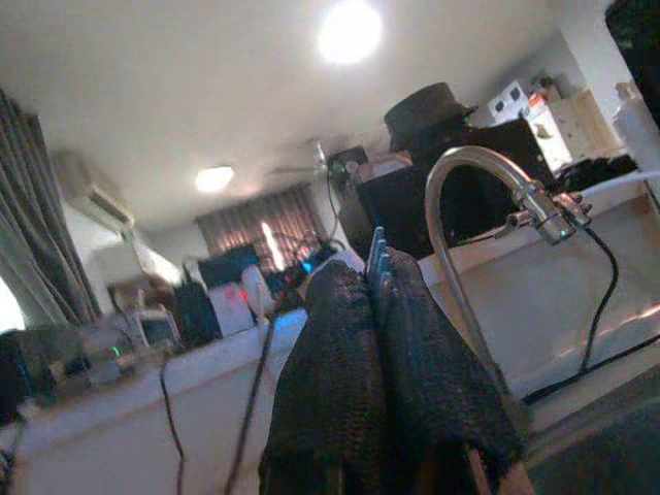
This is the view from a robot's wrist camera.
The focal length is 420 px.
far object point (219, 375) vs point (448, 341) = point (219, 375)
far object point (110, 418) vs point (349, 320) = point (110, 418)
far object point (571, 446) vs point (471, 296) = point (471, 296)
real distance point (110, 418) to point (349, 320) (centimeters) = 48
line length point (471, 296) to point (448, 341) (centimeters) = 53
point (11, 406) distance to camera (centimeters) = 47
